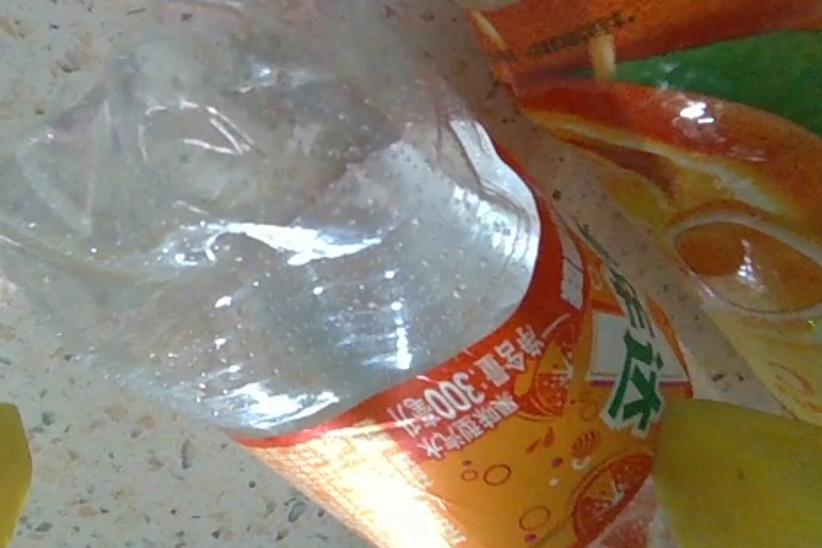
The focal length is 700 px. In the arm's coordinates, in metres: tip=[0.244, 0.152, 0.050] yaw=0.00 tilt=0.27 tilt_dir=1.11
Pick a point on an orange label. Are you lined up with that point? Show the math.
Orange label: at (486, 456)
Where the gripper would land: (338, 437)
Offset right in the picture ≈ 0.015 m
Offset up in the picture ≈ 0.005 m (measured in the arm's xy plane; from this camera angle, the point appears below the landing spot)
Picture right, in the arm's axes = (cos(yaw), sin(yaw)) = (cos(0.00), sin(0.00)) = (1.000, 0.000)
Picture up, in the arm's axes = (-sin(yaw), cos(yaw)) = (0.000, 1.000)
Move = offset right · picture right + offset up · picture up = 0.015 · (1.000, 0.000) + 0.005 · (0.000, 1.000) = (0.015, 0.005) m
Goal = tip + move = (0.244, 0.152) + (0.015, 0.005) = (0.259, 0.157) m
Length of the move = √(0.015² + 0.005²) = 0.016 m
Lined up (within 0.02 m)? 0.016 < 0.02, so yes
